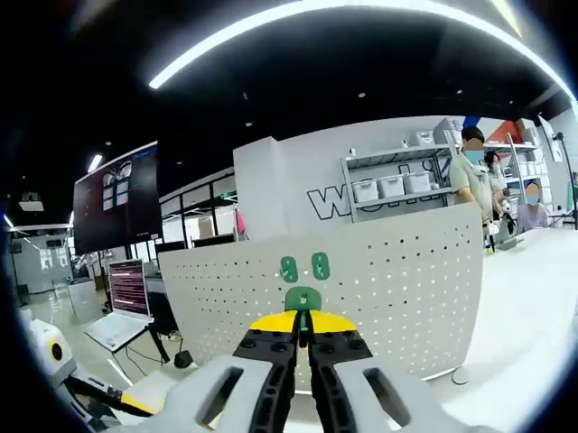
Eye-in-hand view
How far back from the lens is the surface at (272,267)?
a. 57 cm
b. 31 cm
b.
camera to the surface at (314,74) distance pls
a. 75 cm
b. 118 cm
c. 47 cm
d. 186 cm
d.
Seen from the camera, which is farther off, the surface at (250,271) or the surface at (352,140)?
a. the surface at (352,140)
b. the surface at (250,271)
a.
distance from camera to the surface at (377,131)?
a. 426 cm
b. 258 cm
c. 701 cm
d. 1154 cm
b.
